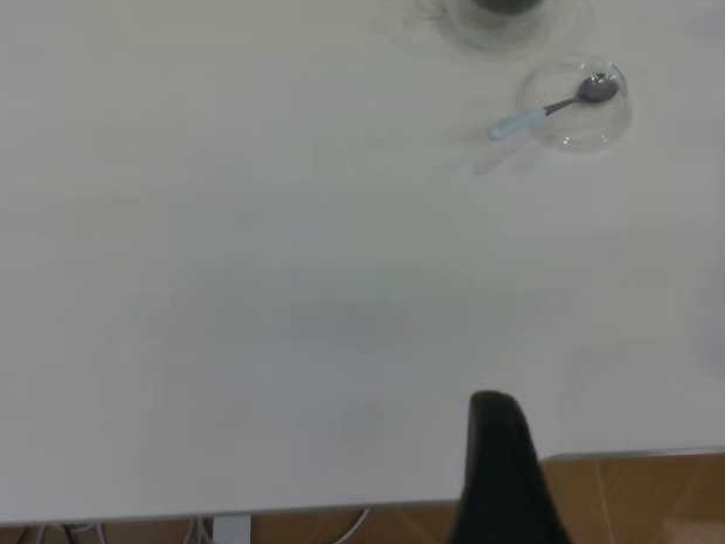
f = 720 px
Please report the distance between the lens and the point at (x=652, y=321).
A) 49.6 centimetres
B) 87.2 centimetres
A

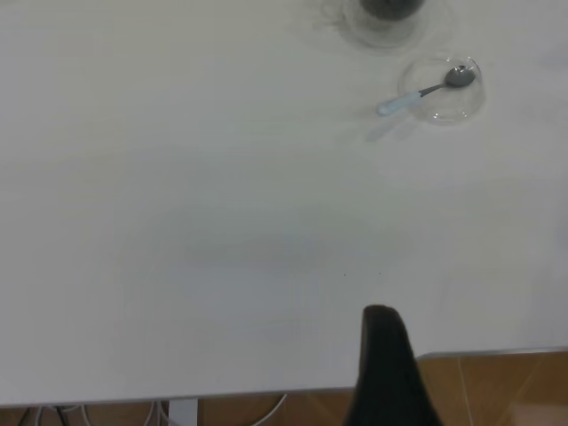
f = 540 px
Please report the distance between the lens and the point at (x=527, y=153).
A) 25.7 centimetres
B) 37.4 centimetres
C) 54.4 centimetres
C

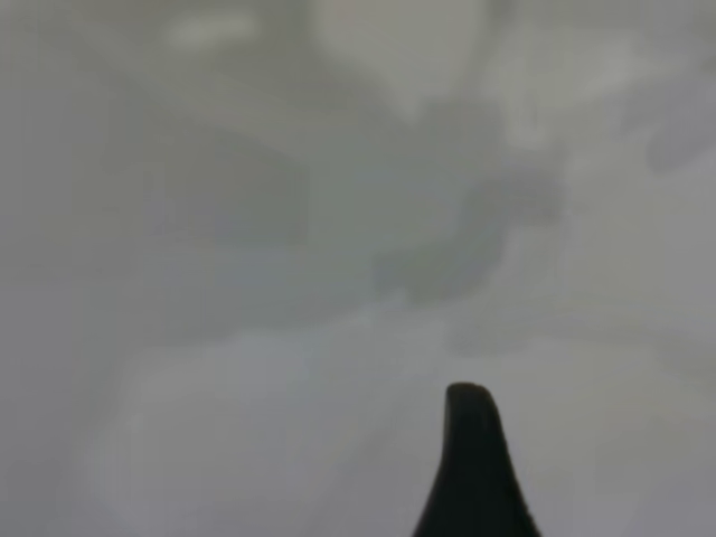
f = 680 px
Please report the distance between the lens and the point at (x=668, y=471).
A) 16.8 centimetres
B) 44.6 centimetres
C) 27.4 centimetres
C

